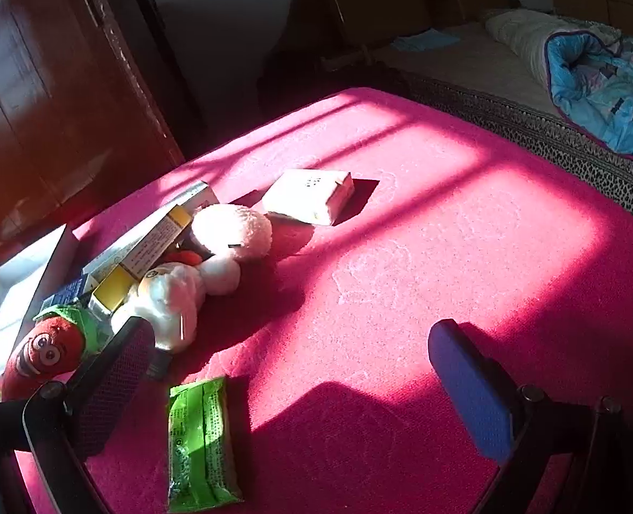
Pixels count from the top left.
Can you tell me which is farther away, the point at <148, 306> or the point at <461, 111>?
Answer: The point at <461, 111>.
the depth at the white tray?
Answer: 38.1 centimeters.
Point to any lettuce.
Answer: I can't see the lettuce here.
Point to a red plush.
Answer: <44, 356>
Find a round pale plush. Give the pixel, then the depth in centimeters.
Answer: <233, 230>, 25.9 centimeters
